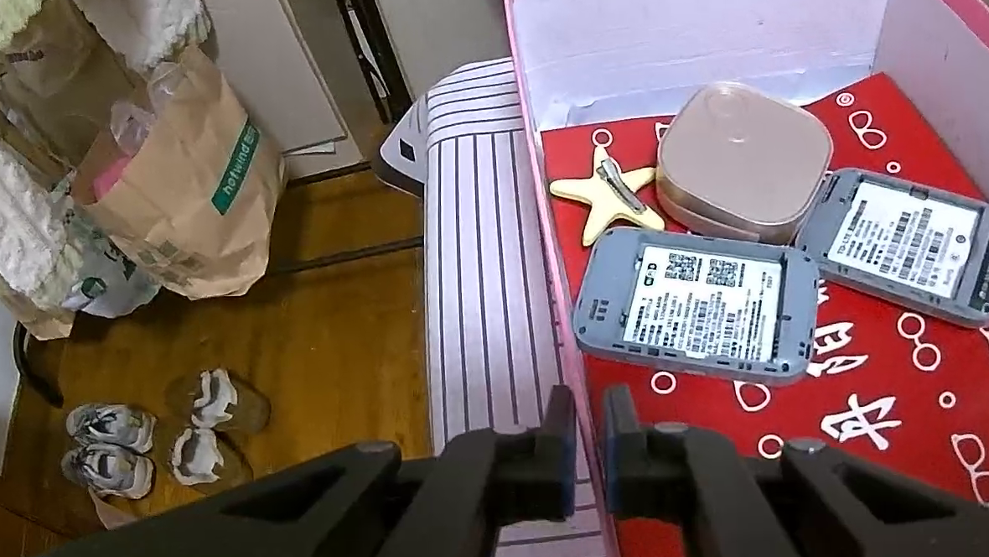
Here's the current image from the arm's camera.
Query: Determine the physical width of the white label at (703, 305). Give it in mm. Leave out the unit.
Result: 60
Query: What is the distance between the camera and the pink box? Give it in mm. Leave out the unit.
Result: 290
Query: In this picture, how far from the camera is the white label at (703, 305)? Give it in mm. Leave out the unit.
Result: 255
